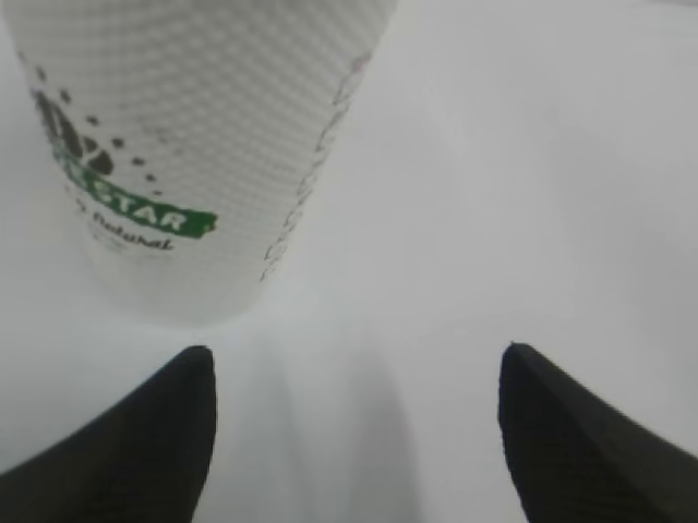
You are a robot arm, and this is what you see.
Tell me which of the spot at (228,83) and the spot at (573,216) is more distant from the lens. Use a full sentence. -> Comparing the spot at (228,83) with the spot at (573,216), the object at greater depth is the spot at (573,216).
Let me check the distance from the spot at (146,465) to the spot at (228,83). Use a full sentence. -> The Euclidean distance from the spot at (146,465) to the spot at (228,83) measures 66 mm.
Is the spot at (146,465) at a shallower depth than the spot at (267,179)? Reply YES or NO. -> YES
I'd like the distance from the camera to the spot at (188,195). Answer in a sentence. -> The distance between the camera and the spot at (188,195) comes out to 121 mm.
